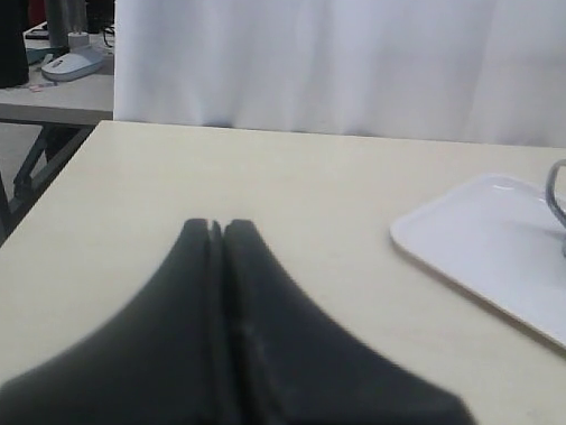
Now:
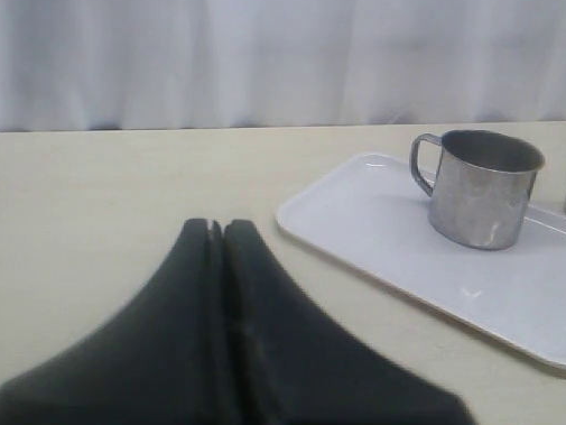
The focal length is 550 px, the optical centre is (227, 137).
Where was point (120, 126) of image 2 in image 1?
[233, 124]
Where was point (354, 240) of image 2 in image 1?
[477, 266]
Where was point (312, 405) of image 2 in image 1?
on the gripper
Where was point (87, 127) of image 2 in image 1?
[203, 122]
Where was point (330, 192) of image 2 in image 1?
[450, 212]
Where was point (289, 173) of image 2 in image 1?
[406, 187]
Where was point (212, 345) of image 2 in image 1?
on the gripper
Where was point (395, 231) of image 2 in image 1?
[524, 262]
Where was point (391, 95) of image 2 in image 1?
[526, 114]
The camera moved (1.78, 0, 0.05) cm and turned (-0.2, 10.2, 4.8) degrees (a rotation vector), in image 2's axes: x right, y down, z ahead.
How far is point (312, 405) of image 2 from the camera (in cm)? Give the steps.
Match in image 1: it moves with the camera, so can't triangulate
Depth: about 5.3 cm
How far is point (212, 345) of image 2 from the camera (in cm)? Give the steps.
Match in image 1: it moves with the camera, so can't triangulate
Depth: about 7.0 cm
